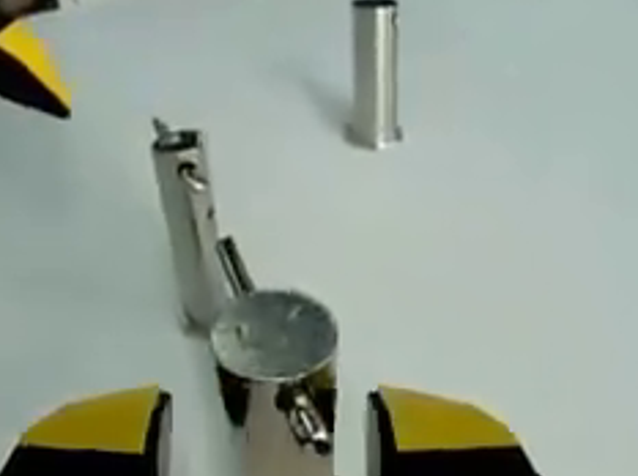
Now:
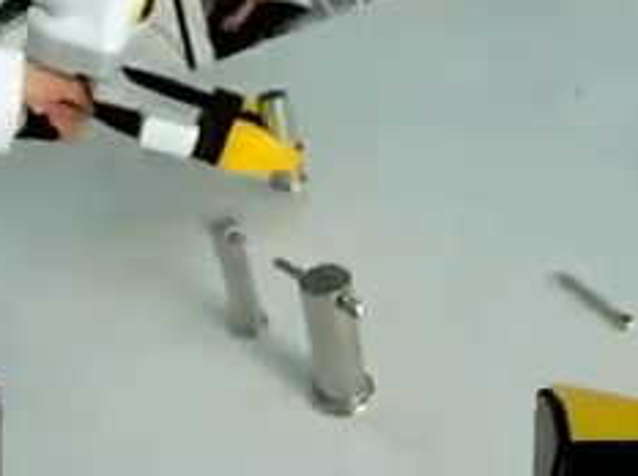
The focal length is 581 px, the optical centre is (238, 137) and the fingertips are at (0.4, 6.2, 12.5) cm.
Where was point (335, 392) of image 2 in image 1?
out of view
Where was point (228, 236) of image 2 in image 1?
[179, 166]
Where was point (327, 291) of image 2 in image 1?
[267, 372]
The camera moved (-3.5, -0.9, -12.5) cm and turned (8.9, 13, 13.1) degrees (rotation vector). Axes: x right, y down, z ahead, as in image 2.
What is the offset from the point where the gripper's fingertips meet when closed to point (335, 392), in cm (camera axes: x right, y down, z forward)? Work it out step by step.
Same point in image 1: out of view, so can't triangulate
Depth by eye ≈ 21.4 cm
Right of the camera ≈ 3.9 cm
Down from the camera ≈ 10.2 cm
Offset = (right, down, depth) - fingertips = (3.9, 10.2, 21.4) - (0.4, 6.2, 12.5) = (3.5, 4.0, 8.9) cm
Between the fingers? no
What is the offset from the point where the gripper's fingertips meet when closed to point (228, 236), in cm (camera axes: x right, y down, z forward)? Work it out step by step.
Same point in image 1: (179, 166)
Lens distortion: small
Without the rotation = (179, 166) rotated by (-8.9, -13, -13.1) degrees = (58, 291)
Shift in x = 58 - 228 = -170 px
Pixels from centre = 58 - 238 = -180 px
Depth = (focal length * move right - pixels from centre * move ahead) / shift = (581 * (-3.5) - (-180) * (-12.5)) / (-170) = (-2033.5 - 2250) / (-170) = -4283.5 / (-170) = 25.2 cm
Right of the camera = (x - centre x) * depth / focal length = (228 - 238) * 25.2 / 581 = -0.4 cm
Down from the camera = (y - centre y) * depth / focal length = (236 - 137) * 25.2 / 581 = 4.3 cm
Offset = (right, down, depth) - fingertips = (-0.4, 4.3, 25.2) - (0.4, 6.2, 12.5) = (-0.8, -1.9, 12.7) cm
Between the fingers? no
